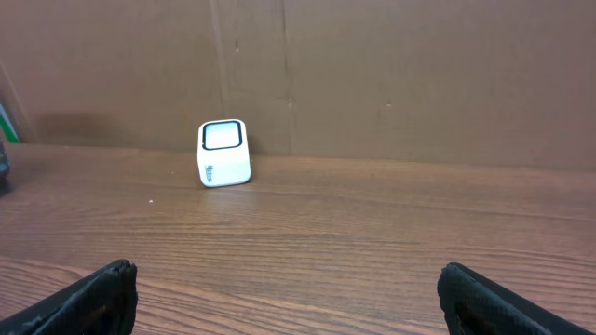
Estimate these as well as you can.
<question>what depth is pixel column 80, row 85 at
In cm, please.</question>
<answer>72.4 cm.</answer>
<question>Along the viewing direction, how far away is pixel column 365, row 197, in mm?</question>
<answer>488 mm.</answer>
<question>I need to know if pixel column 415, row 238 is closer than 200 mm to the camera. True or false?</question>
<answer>False.</answer>
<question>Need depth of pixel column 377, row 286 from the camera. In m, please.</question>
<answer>0.325 m.</answer>
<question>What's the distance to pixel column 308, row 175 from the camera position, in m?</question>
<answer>0.570 m.</answer>
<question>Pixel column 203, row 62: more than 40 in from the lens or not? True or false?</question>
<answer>False.</answer>
